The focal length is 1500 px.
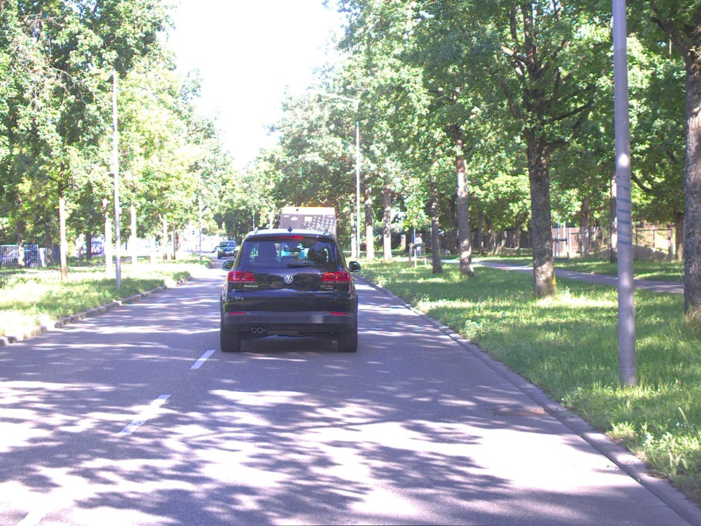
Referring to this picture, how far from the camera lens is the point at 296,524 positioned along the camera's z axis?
8166mm

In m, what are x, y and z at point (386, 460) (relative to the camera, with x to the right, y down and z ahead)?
(0.25, 1.37, 10.45)

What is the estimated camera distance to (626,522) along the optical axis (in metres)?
8.19

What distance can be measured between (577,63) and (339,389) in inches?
532

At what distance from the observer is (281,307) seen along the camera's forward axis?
61.7ft

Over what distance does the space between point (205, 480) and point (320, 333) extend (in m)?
9.47

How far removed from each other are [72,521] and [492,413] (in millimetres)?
5964

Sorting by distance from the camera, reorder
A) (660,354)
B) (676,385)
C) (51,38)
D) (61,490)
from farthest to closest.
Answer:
(51,38) → (660,354) → (676,385) → (61,490)

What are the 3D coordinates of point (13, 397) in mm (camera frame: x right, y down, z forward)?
(-3412, 1355, 15231)

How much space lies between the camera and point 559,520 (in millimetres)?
8275

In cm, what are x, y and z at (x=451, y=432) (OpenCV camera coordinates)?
(82, 137, 1217)

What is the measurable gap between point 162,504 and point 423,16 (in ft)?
67.8

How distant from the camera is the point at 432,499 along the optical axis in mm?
8904

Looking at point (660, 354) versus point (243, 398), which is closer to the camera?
point (243, 398)

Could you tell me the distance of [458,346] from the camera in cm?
2120

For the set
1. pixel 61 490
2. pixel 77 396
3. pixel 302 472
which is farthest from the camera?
pixel 77 396

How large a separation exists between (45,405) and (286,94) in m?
65.5

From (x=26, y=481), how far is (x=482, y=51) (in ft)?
62.3

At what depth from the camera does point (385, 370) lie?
17648 millimetres

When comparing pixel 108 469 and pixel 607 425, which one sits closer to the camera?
pixel 108 469

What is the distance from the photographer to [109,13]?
116 feet

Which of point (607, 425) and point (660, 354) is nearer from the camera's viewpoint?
point (607, 425)

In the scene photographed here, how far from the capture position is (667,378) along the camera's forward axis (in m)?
14.0
